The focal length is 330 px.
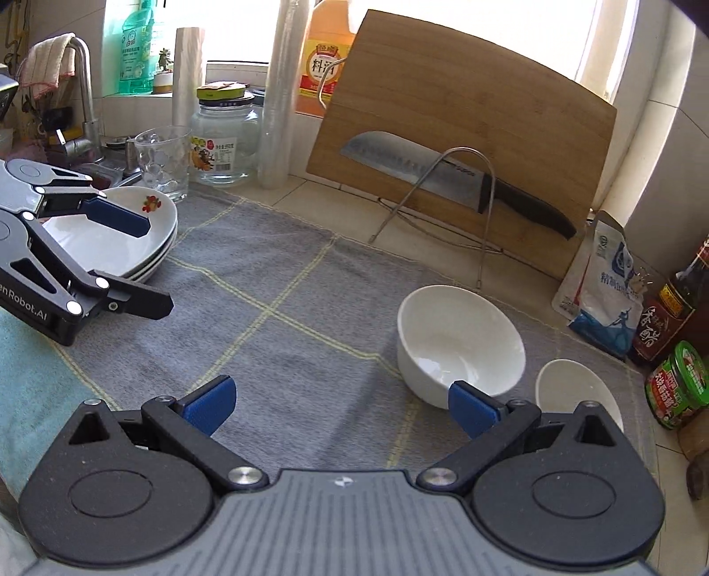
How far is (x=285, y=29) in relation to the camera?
311 millimetres

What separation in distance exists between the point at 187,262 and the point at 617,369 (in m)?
0.551

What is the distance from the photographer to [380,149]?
36.3cm

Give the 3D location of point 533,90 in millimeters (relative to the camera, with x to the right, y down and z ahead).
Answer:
(234, -261, 291)

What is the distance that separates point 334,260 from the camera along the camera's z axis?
365mm

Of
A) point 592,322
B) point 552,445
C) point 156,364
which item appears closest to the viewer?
point 552,445

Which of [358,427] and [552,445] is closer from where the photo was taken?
[552,445]

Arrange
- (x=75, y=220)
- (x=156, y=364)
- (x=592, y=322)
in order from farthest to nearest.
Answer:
(x=592, y=322)
(x=75, y=220)
(x=156, y=364)

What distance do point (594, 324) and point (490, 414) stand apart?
373mm

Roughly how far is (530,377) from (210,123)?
1.672 ft

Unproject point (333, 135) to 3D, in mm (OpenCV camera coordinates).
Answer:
(-12, -210, 377)

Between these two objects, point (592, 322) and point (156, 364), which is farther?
point (592, 322)

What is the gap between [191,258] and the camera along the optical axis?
32.5 cm

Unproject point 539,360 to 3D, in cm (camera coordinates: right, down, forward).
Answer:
(21.4, 6.3, 31.2)

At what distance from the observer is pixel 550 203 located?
0.329 metres

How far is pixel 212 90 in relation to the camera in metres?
0.358

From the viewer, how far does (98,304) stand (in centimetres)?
12.4

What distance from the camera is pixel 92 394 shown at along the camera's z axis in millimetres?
196

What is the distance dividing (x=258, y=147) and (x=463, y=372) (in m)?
0.412

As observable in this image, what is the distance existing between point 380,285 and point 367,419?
0.507 ft

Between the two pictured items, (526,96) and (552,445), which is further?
(526,96)

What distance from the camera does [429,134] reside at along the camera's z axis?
1.136 feet

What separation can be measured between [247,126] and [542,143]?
395 mm
